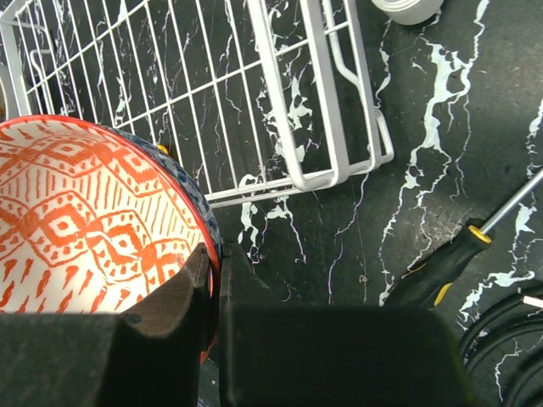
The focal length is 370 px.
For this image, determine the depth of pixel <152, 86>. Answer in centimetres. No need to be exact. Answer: ~37cm
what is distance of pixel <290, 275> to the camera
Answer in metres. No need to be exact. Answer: ~0.32m
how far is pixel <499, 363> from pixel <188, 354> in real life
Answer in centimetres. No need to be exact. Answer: ~25cm
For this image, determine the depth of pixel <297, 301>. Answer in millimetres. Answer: ~322mm
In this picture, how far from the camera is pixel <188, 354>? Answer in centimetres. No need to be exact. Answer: ~6cm
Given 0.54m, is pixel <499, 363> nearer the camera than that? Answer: yep
